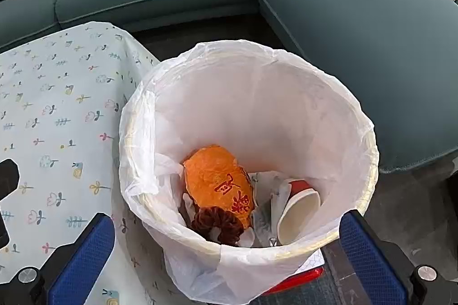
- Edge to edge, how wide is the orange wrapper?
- 8.6 centimetres
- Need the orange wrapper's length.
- 12.8 centimetres
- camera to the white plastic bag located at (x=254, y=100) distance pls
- 37.5 centimetres
